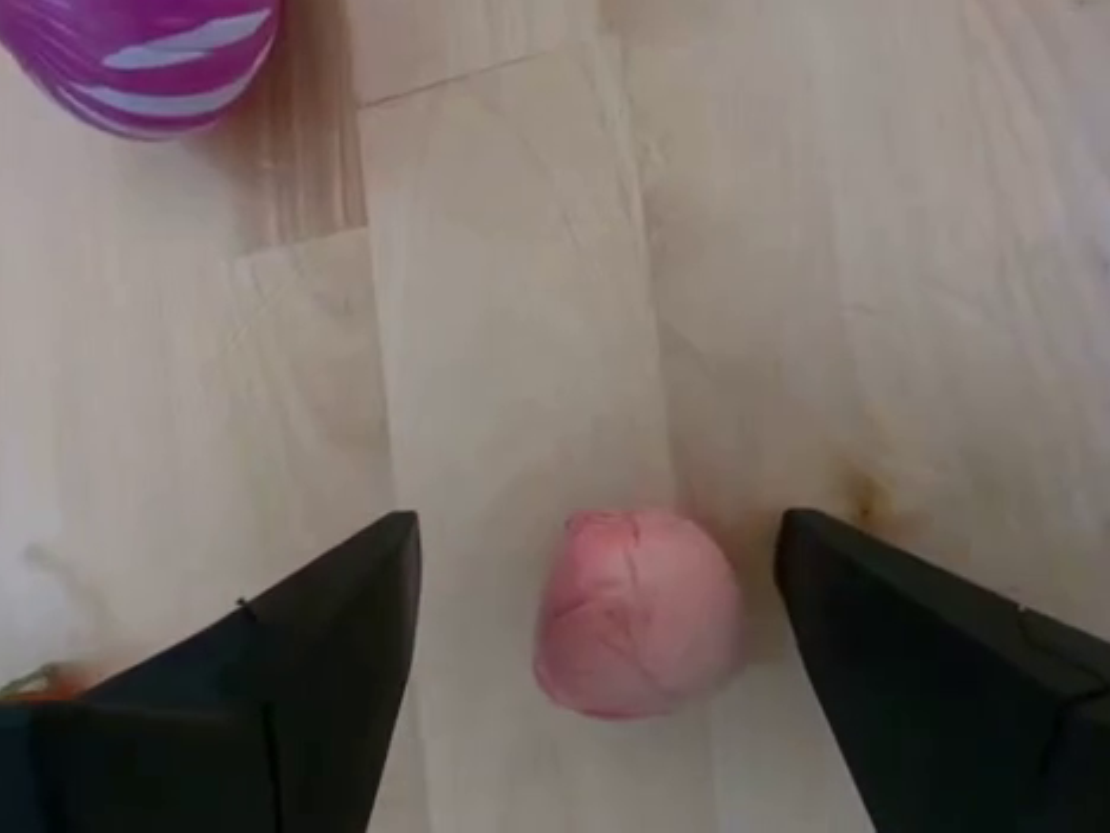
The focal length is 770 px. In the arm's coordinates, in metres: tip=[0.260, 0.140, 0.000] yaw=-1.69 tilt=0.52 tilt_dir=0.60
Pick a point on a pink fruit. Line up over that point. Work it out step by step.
Pink fruit: pixel (639, 613)
Going straight down, the gripper lands at: (596, 539)
Error right in the image ≈ 0.009 m
Error up in the image ≈ -0.007 m
Image right, in the arm's axes = (cos(yaw), sin(yaw)) = (cos(-1.69), sin(-1.69)) = (-0.119, -0.993)
Image up, in the arm's axes = (-sin(yaw), cos(yaw)) = (0.993, -0.119)
Move = error right · image right + error up · image up = 0.009 · (-0.119, -0.993) + (-0.007) · (0.993, -0.119) = (-0.008, -0.008) m
Goal = tip + move = (0.260, 0.140) + (-0.008, -0.008) = (0.252, 0.132) m
Distance to move = √((-0.008)² + (-0.008)²) = 0.011 m
Lined up to begin with (within 0.02 m)? 0.011 < 0.02, so yes
